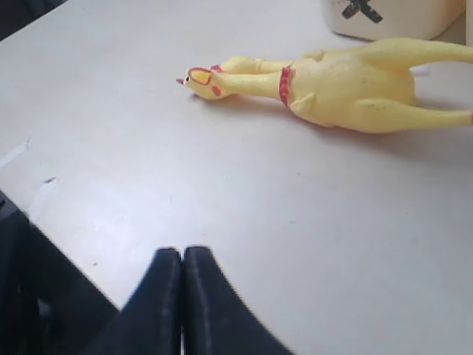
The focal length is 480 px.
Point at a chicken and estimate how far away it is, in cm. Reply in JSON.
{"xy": [357, 88], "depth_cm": 45.8}
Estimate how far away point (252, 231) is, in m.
0.45
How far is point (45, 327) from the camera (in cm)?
57.0
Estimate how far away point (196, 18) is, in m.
0.81
